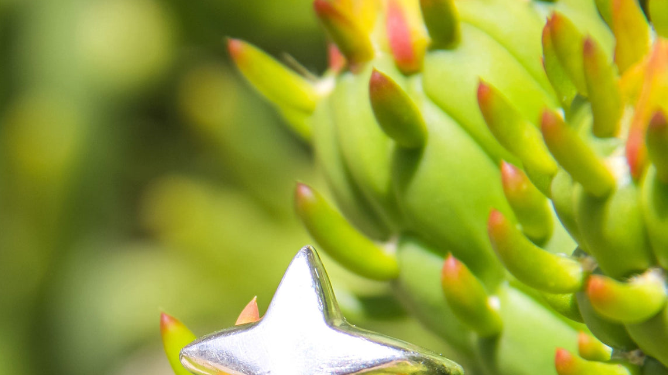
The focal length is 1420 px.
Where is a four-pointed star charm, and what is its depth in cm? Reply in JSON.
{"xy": [310, 363], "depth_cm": 9.7}
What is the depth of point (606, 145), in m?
0.092
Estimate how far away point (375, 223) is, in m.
0.118
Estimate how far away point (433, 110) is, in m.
0.110
